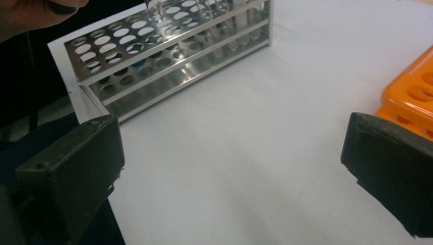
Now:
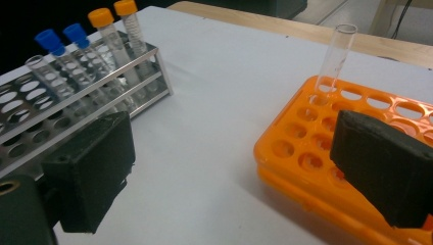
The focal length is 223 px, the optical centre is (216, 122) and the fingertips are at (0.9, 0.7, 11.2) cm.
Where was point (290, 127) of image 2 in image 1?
[427, 76]
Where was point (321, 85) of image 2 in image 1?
out of view
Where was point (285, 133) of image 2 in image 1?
[422, 81]
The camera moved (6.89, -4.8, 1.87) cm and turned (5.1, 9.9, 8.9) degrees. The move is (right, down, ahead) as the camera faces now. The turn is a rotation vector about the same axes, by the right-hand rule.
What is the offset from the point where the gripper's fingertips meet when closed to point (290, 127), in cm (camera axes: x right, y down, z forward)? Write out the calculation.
In image 1: (427, 76)
Lens distortion: small
Without the rotation = (427, 76) rotated by (-5.1, -9.9, -8.9) degrees = (354, 76)
Shift in x = 354 - 290 = 64 px
Pixels from centre = 354 - 216 = 138 px
Depth = (focal length * move right - pixels from centre * move ahead) / shift = (223 * 6.89 - 138 * 1.87) / 64 = (1536.47 - 258.06) / 64 = 1278.41 / 64 = 20.0 cm
Right of the camera = (x - centre x) * depth / focal length = (290 - 216) * 20.0 / 223 = 6.6 cm
Down from the camera = (y - centre y) * depth / focal length = (127 - 122) * 20.0 / 223 = 0.4 cm
Offset = (right, down, depth) - fingertips = (6.6, 0.4, 20.0) - (0.9, 0.7, 11.2) = (5.7, -0.3, 8.8) cm
Between the fingers? no
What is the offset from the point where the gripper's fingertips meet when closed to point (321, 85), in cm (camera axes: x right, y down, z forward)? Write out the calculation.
In image 1: out of view, so can't triangulate
Depth by eye ≈ 20.3 cm
Right of the camera ≈ 9.7 cm
Down from the camera ≈ -3.3 cm
Offset = (right, down, depth) - fingertips = (9.7, -3.3, 20.3) - (0.9, 0.7, 11.2) = (8.8, -4.0, 9.1) cm
Between the fingers? no
